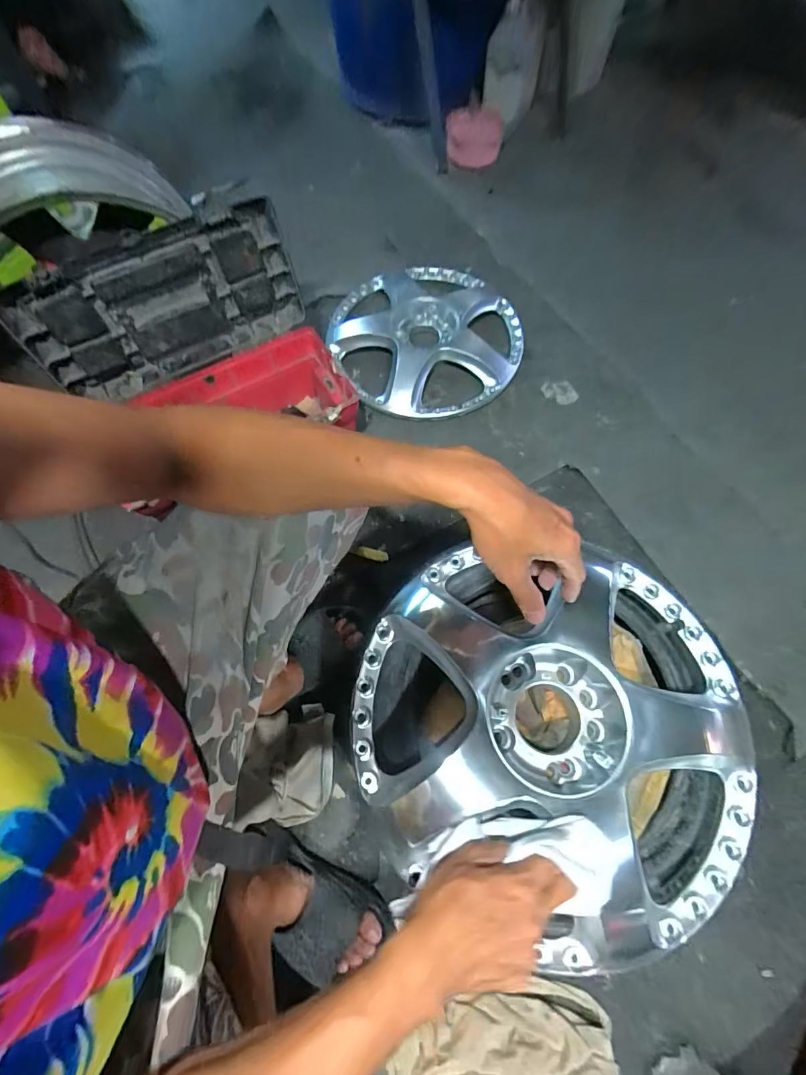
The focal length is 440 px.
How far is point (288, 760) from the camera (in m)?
0.60
